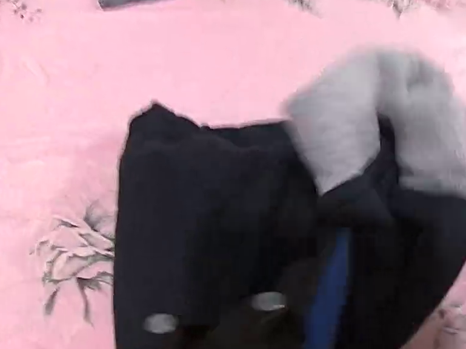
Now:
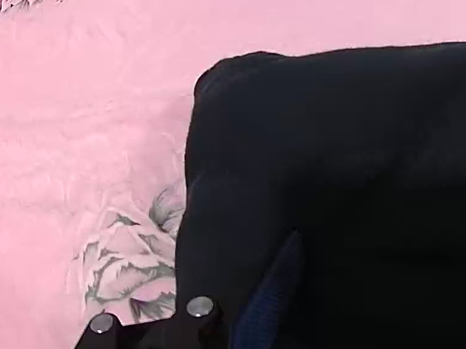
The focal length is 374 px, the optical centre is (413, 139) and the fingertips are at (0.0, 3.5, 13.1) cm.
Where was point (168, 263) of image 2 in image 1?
[102, 252]
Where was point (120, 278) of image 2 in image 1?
[68, 265]
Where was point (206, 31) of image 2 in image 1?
[116, 80]
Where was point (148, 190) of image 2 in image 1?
[81, 202]
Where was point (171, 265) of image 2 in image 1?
[104, 254]
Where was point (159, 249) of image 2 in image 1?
[94, 243]
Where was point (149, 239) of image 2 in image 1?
[86, 236]
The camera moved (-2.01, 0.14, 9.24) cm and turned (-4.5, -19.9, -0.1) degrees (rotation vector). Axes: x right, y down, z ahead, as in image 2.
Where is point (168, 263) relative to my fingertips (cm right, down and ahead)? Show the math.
Same point in image 1: (102, 252)
Lens distortion: too large to triangulate
Depth ≈ 12.5 cm
Right of the camera ≈ -10.2 cm
Down from the camera ≈ 5.2 cm
Offset = (right, down, depth) - fingertips = (-10.2, 5.2, 12.5) - (0.0, 3.5, 13.1) = (-10.2, 1.7, -0.6) cm
Would the fingertips close on that exact spot? no
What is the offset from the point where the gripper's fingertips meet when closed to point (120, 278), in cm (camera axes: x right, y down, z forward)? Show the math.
Same point in image 1: (68, 265)
Lens distortion: too large to triangulate
Depth ≈ 11.5 cm
Right of the camera ≈ -12.6 cm
Down from the camera ≈ 6.0 cm
Offset = (right, down, depth) - fingertips = (-12.6, 6.0, 11.5) - (0.0, 3.5, 13.1) = (-12.6, 2.5, -1.6) cm
Would the fingertips close on that exact spot? no
